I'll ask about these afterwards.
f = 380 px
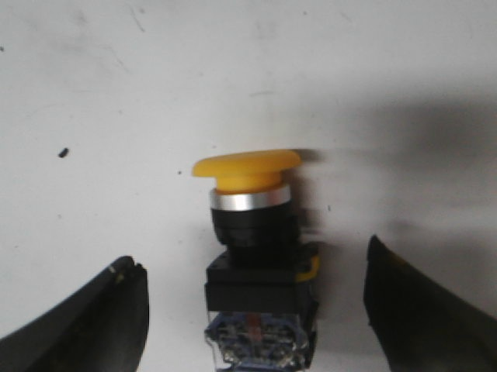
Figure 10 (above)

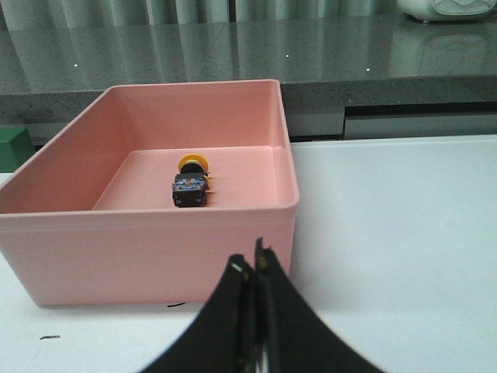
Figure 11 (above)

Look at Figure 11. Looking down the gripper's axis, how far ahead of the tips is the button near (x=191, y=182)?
12.1 inches
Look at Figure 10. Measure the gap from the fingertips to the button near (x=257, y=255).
0.6 inches
